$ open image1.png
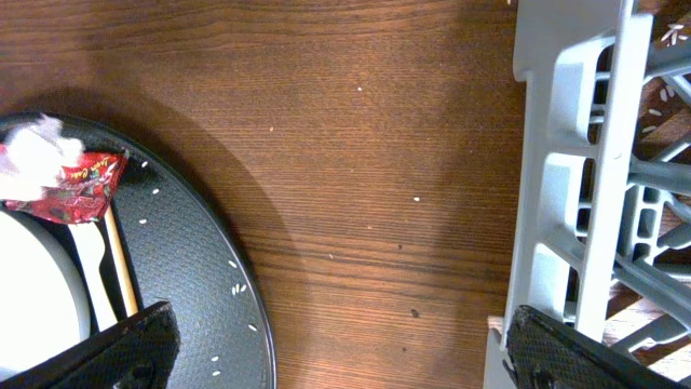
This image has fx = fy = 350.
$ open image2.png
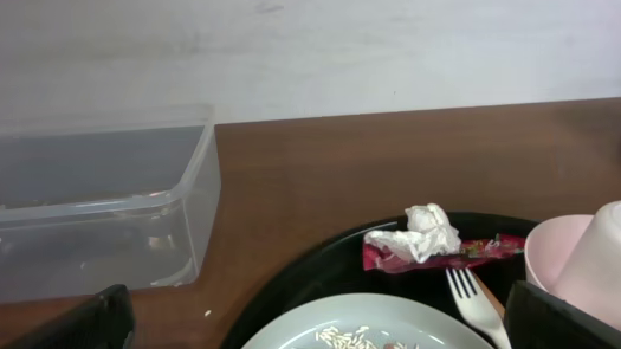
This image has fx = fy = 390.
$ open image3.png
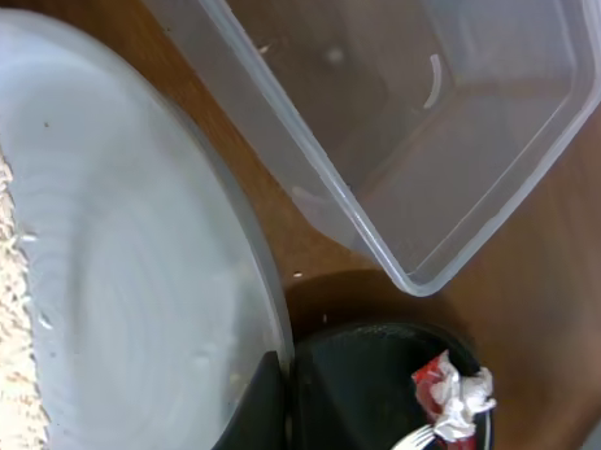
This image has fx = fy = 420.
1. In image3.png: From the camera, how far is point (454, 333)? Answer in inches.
About 14.6 inches
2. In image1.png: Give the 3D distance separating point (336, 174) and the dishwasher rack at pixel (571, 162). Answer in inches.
About 5.3 inches
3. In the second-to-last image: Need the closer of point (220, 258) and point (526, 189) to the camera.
Point (220, 258)
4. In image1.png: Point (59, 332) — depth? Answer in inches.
About 11.8 inches
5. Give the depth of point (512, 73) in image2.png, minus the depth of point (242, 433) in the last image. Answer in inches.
21.2 inches
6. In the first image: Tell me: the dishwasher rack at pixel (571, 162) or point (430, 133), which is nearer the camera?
The dishwasher rack at pixel (571, 162)
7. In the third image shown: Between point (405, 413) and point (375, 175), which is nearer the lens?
Point (375, 175)
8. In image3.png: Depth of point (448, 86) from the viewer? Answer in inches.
About 12.5 inches
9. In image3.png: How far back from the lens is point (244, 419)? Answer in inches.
About 2.5 inches
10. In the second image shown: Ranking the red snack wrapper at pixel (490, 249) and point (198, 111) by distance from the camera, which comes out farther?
Point (198, 111)
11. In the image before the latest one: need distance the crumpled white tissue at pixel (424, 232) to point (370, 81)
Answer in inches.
About 13.7 inches
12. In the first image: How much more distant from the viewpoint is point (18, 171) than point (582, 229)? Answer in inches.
About 2.4 inches
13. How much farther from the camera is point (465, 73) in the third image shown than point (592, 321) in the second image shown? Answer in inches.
9.5 inches
